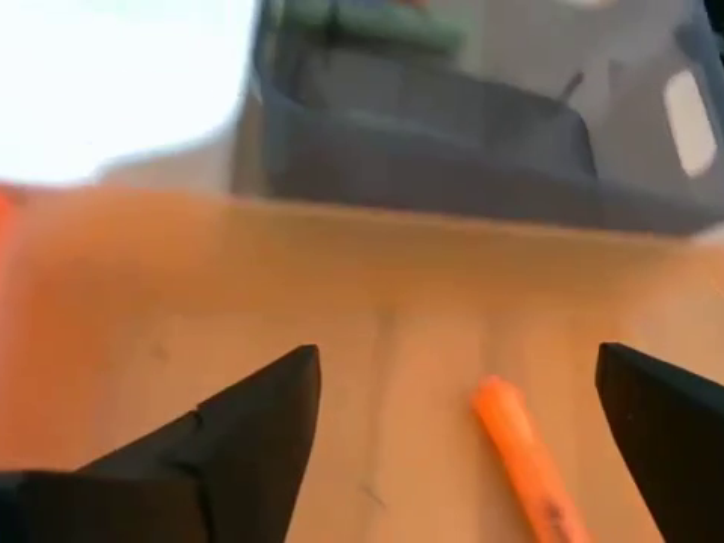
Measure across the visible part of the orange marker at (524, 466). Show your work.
Real size ≈ 1.9 cm
Edges: (506, 475), (550, 454)
Apparent size = sqrt((550 - 506)^2 + (475 - 454)^2) = 49 px
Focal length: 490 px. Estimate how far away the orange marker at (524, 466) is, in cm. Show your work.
Depth = focal length * real size / apparent size = 490 * 1.9 / 49 = 19.0 cm
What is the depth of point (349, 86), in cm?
25.3
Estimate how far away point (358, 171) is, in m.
0.154
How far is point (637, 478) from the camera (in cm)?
9.2
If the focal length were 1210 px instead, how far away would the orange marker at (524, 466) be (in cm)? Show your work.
Depth = focal length * real size / apparent size = 1210 * 1.9 / 49 = 46.9 cm
